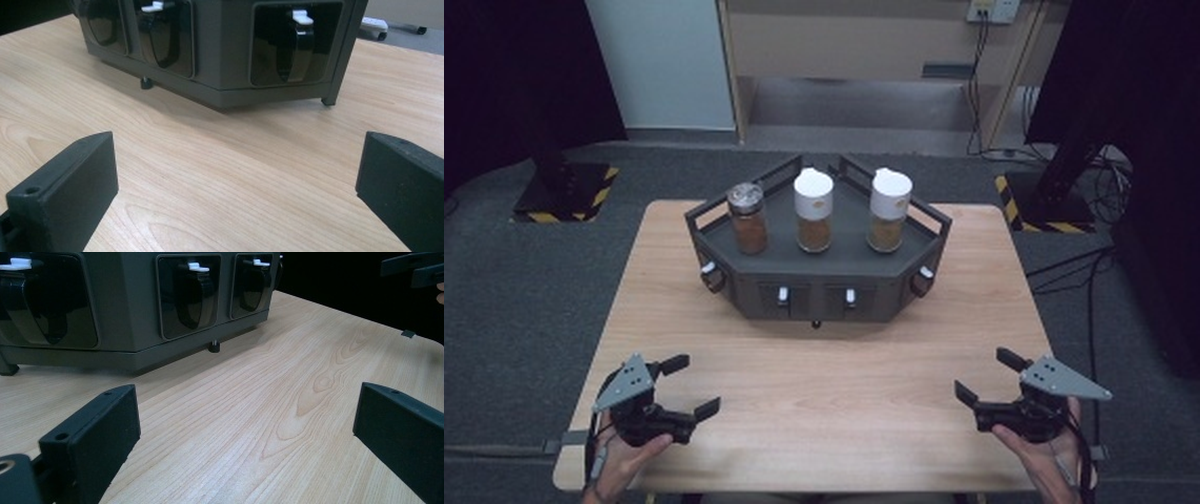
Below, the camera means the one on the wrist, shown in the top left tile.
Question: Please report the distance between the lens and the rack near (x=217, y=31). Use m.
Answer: 0.209

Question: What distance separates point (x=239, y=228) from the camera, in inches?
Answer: 7.0

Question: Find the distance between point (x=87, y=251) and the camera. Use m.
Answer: 0.165

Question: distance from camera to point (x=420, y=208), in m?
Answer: 0.073

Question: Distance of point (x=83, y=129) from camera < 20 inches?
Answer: yes

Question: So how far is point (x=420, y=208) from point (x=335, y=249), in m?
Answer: 0.110

